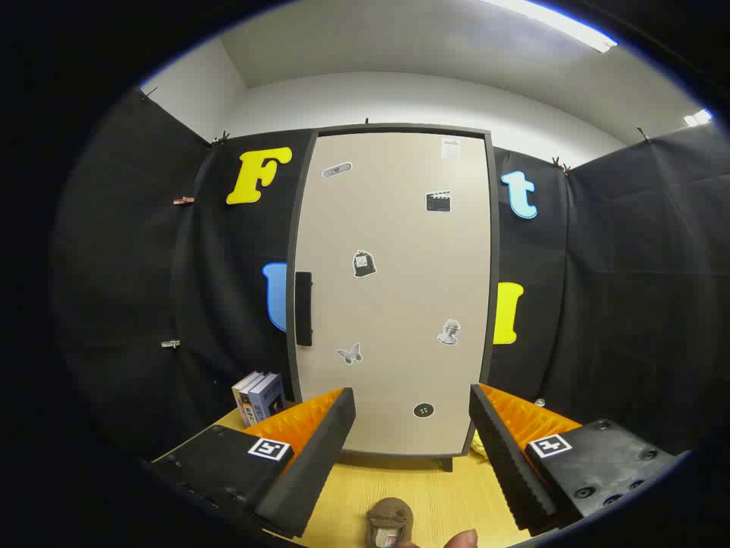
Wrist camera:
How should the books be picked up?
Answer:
Grip them firmly by the spines.
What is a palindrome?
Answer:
A palindrome is a word or phrase that reads the same backwards as forwards, such as "level".
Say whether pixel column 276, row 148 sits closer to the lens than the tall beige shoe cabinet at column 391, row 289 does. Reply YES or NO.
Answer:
NO
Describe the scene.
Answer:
A beige cabinet with a dark frame stands on a light wooden surface, its door decorated with black-and-white stickers. Black cloth hangs around it, with yellow and blue letters on either side. Some books stand to the left, and a brown shoe lies in front, near a fingertip.
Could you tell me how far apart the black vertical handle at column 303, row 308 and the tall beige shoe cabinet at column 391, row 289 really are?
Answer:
about 17.8 cm
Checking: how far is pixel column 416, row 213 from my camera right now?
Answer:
about 44.3 cm
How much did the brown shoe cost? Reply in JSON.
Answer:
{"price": null, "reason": "The photo doesn't show what the shoe cost."}
